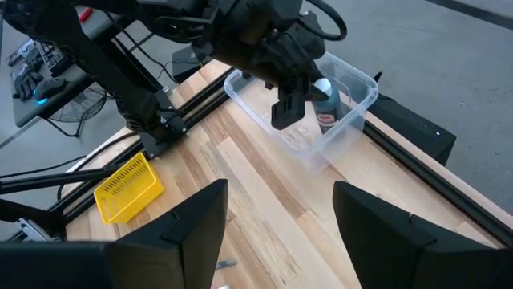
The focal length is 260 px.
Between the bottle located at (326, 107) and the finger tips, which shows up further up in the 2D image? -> The bottle located at (326, 107) is further up in the 2D image.
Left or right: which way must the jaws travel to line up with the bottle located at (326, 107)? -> The bottle located at (326, 107)? right.
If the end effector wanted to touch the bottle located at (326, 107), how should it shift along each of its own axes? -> You'd move 0.108 metres to the right, 0.041 metres down and 0.351 metres forward.
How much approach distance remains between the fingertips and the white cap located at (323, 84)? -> Something like 0.343 metres.
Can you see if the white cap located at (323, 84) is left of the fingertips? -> Nope
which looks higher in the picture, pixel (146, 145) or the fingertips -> Pixel (146, 145) is higher in the picture.
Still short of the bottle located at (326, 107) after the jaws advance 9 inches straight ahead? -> Yep
